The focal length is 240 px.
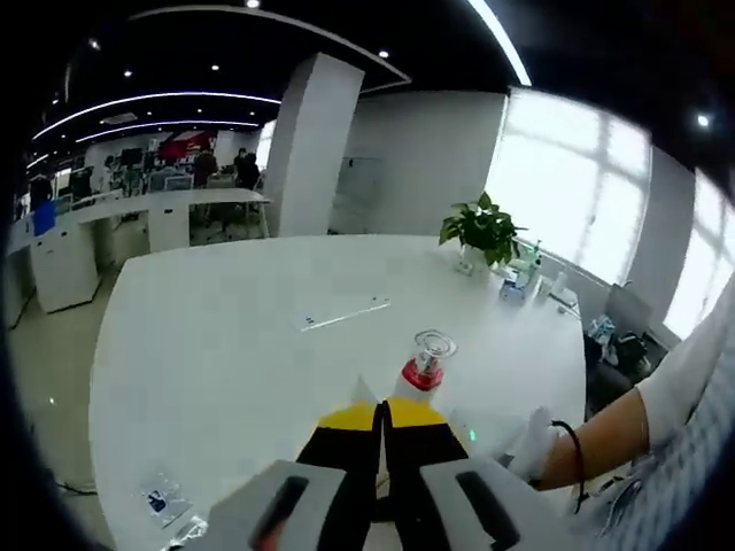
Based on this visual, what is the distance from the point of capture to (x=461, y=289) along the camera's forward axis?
0.858 meters

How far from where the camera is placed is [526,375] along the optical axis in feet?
1.512

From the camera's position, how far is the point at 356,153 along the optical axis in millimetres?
3184

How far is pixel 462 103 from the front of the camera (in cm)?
201.9

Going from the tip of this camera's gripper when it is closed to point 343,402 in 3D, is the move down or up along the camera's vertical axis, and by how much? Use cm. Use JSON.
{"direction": "down", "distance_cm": 11.4}

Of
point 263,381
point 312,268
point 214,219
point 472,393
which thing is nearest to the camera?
point 263,381

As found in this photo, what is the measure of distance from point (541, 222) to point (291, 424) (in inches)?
94.50

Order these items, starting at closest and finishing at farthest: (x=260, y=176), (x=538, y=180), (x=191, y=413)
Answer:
1. (x=191, y=413)
2. (x=538, y=180)
3. (x=260, y=176)

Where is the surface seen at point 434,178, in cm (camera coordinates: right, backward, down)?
(63.7, -247.6, -126.0)

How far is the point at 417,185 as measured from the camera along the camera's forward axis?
2638mm

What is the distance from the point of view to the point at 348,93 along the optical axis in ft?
6.918

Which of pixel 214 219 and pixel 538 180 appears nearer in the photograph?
pixel 538 180

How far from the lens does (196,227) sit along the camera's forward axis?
2502 millimetres

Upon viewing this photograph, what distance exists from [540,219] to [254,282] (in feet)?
7.586

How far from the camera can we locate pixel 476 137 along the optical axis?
203.5 cm

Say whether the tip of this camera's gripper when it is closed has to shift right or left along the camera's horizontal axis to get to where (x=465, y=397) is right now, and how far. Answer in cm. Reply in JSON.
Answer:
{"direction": "right", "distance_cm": 15.8}

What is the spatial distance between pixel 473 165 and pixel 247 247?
2301mm

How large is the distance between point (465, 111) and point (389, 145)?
44.01 inches

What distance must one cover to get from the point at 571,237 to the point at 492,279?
138.3 cm

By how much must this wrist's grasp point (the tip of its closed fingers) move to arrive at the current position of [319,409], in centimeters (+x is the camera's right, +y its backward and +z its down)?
(-8.0, -18.4, 11.7)

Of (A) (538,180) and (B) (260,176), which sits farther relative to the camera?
(B) (260,176)

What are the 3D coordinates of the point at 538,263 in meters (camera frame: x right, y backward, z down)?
(0.861, -1.098, -0.146)

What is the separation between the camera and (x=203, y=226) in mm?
2554

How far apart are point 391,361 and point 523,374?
1.038 ft

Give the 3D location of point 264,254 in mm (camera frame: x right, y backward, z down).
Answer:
(-387, -761, -124)

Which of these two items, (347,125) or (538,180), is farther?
(347,125)

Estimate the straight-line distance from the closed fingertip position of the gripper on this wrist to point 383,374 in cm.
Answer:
29.3
